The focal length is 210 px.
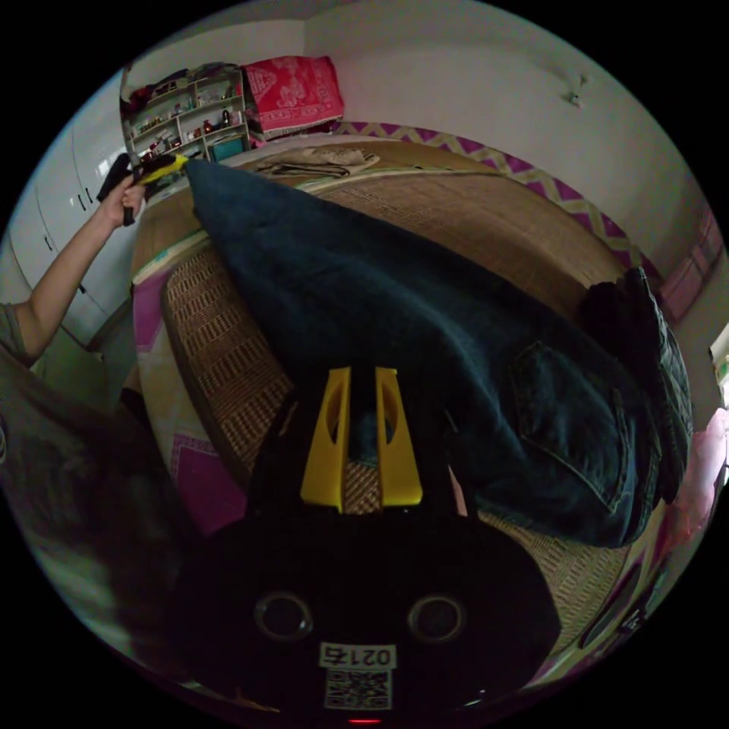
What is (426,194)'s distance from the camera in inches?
19.77

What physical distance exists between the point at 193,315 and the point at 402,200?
547 millimetres

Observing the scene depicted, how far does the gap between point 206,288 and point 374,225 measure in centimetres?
31.8

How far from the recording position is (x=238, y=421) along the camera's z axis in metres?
0.199

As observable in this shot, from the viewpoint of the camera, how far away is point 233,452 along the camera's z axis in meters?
0.186

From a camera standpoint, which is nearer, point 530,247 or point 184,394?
point 184,394

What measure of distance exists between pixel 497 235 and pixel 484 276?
25.8 cm

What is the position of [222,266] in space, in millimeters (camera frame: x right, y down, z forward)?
(-261, -187, 311)

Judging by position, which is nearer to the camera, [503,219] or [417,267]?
[417,267]

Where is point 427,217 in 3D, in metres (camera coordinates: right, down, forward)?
(0.139, -0.354, 0.414)

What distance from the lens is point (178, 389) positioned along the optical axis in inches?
8.48

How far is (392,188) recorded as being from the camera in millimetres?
503

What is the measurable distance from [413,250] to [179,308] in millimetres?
405

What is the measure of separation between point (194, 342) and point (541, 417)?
43.8 centimetres

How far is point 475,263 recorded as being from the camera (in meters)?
0.305

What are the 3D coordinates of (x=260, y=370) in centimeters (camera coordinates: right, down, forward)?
(-12.2, -0.1, 22.7)

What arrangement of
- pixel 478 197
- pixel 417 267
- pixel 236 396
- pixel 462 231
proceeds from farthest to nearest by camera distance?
pixel 478 197 → pixel 462 231 → pixel 417 267 → pixel 236 396

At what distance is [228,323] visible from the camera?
25.7 cm

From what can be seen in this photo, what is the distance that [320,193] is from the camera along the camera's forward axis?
0.464 m

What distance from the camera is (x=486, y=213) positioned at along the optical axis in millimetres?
487

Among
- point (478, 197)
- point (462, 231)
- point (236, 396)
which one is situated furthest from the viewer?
point (478, 197)

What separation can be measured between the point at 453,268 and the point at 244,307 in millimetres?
316
